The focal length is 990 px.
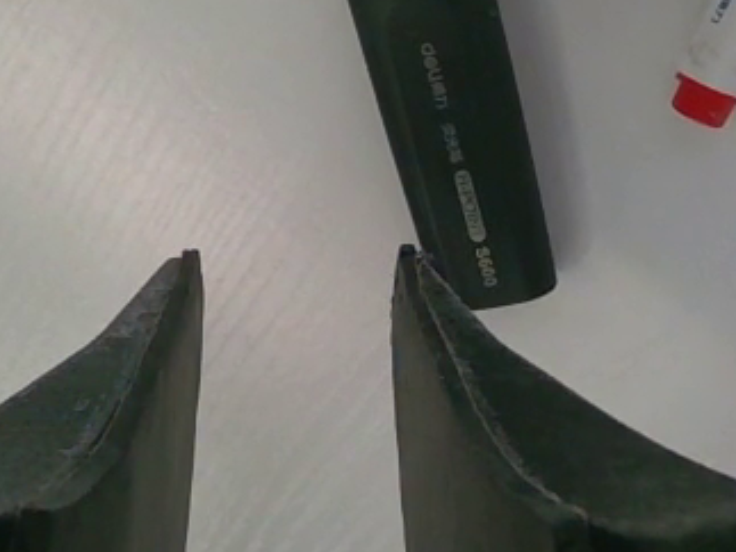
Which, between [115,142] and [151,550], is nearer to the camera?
[151,550]

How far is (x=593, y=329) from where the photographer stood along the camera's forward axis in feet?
0.659

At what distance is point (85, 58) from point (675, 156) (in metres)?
0.126

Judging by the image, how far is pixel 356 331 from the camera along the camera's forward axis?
215 mm

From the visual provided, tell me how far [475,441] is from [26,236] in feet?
0.567

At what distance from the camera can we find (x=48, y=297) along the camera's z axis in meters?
0.234

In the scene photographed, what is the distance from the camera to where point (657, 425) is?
0.203m

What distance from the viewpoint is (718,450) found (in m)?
0.202

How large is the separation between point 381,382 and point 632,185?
0.221 feet

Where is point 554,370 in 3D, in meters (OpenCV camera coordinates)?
(0.038, 0.019, 0.206)

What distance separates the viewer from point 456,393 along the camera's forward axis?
97 mm

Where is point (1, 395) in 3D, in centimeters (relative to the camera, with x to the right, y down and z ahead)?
(-9.3, 3.0, 24.7)

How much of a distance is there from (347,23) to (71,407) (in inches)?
4.89

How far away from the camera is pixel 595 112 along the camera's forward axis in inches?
7.41

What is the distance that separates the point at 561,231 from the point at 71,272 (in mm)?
113

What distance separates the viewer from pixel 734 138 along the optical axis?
0.183m

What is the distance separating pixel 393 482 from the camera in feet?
0.732

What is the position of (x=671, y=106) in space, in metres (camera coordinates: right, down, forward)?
(0.056, -0.032, 0.184)

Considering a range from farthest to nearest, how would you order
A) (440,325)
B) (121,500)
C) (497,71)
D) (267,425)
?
(267,425)
(497,71)
(440,325)
(121,500)

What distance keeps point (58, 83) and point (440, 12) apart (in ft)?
0.305

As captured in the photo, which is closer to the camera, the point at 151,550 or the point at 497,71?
the point at 151,550

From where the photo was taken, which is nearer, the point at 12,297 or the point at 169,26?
the point at 169,26

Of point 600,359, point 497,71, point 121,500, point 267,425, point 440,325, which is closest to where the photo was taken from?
point 121,500
